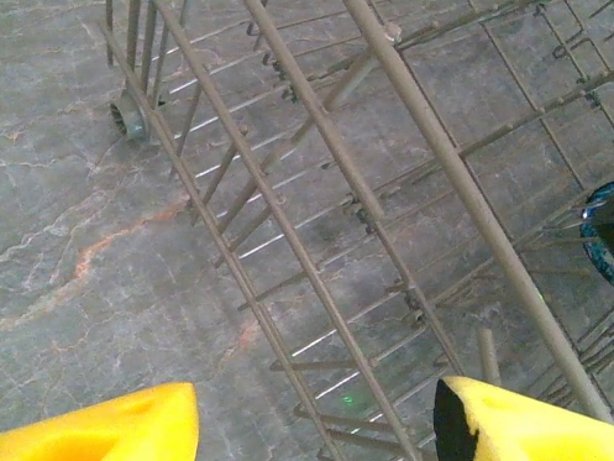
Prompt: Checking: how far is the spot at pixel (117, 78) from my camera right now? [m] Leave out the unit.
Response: 0.347

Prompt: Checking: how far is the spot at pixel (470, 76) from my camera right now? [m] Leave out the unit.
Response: 0.478

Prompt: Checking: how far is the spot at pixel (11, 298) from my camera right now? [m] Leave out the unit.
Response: 0.284

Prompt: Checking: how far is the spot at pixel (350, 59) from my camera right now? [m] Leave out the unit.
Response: 0.427

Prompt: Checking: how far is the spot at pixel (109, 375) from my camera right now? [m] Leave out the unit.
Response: 0.290

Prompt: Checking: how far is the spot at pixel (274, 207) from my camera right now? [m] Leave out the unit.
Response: 0.182

